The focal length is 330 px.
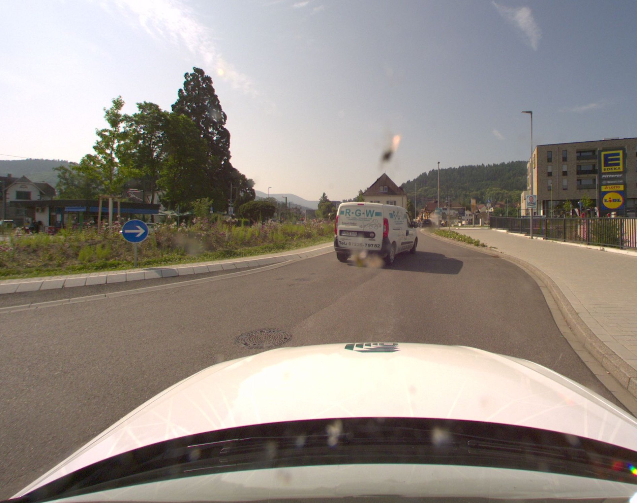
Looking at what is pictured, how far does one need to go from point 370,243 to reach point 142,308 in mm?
5422

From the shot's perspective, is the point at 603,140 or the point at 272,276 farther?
the point at 603,140

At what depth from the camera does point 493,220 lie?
30.4 meters

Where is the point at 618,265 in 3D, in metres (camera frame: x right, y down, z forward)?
(8.22, 0.41, 7.92)

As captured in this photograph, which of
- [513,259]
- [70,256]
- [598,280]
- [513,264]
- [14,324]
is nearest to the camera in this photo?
[14,324]

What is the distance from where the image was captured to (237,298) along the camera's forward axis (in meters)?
6.42

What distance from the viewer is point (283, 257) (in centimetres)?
1068

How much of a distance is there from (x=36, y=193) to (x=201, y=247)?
9293 cm

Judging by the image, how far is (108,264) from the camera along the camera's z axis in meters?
10.5

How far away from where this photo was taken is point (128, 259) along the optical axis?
11323mm

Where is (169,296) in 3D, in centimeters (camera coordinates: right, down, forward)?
(-274, 80, 679)

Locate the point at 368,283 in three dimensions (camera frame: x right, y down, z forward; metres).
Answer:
(1.14, 0.69, 7.23)

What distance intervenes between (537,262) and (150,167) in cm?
4798

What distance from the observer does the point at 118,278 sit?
27.4ft

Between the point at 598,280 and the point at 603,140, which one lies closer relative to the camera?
the point at 598,280

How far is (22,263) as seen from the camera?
10.9 meters

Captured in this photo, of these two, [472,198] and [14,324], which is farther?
[472,198]

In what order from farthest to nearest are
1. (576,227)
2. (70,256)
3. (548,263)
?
(576,227), (70,256), (548,263)

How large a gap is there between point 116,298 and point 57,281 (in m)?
1.99

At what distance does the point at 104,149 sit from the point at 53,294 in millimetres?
10876

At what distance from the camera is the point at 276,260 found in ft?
33.8

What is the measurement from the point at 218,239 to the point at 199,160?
39.4 meters

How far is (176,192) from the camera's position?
1878 inches
